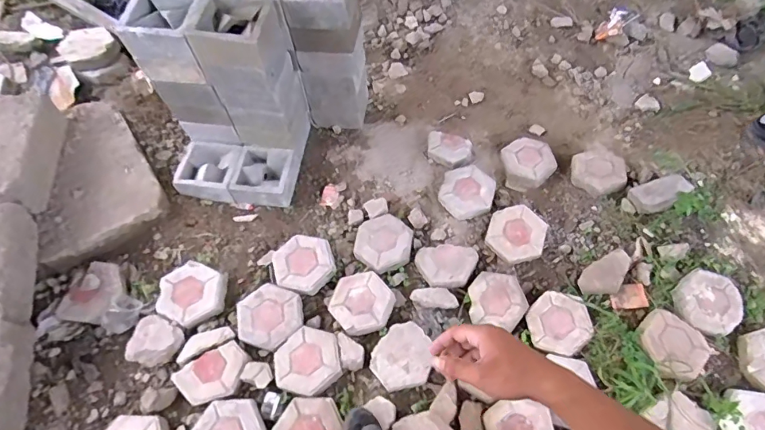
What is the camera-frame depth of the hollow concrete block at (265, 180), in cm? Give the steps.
Edges: (230, 180), (297, 180)
Physical size across the view ≈ 25.1 cm
Size in pixels = 297 - 230 = 67 px
Focal length ≈ 460 px
Distance from the camera = focal length * physical size / size in pixels = 460 * 25.1 / 67 = 172.3 cm
